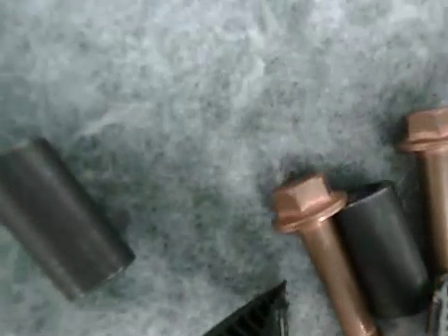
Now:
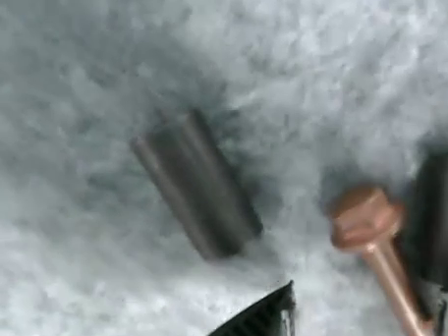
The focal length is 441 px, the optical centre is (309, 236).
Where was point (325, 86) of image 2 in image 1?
[182, 106]
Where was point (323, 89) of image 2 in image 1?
[181, 109]
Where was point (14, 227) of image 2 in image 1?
out of view
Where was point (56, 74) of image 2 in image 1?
out of view
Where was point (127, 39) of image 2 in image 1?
out of view
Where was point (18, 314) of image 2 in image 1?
out of view
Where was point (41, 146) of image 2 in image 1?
out of view
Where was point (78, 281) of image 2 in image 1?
out of view
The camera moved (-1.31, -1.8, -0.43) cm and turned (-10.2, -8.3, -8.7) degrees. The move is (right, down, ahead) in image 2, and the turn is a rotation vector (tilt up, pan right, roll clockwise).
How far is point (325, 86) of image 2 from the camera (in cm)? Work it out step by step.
Same point in image 1: (182, 106)
Lens distortion: small
With the camera's turn undone = (182, 106) rotated by (10.2, 8.3, 8.7) degrees = (270, 6)
Parallax in y = 6 - 86 = -80 px
Pixels from centre = 6 - 236 = -230 px
Depth = (focal length · move down - pixels from centre · move ahead) / parallax = (441 · (-1.8) - (-230) · (-0.43)) / (-80) = (-793.8 - 98.9) / (-80) = -892.7 / (-80) = 11.2 cm
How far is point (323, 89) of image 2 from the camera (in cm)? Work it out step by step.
Same point in image 1: (181, 109)
Lens distortion: small
With the camera's turn undone = (181, 109) rotated by (10.2, 8.3, 8.7) degrees = (269, 9)
Parallax in y = 9 - 89 = -80 px
Pixels from centre = 9 - 236 = -227 px
Depth = (focal length · move down - pixels from centre · move ahead) / parallax = (441 · (-1.8) - (-227) · (-0.43)) / (-80) = (-793.8 - 97.61) / (-80) = -891.41 / (-80) = 11.1 cm
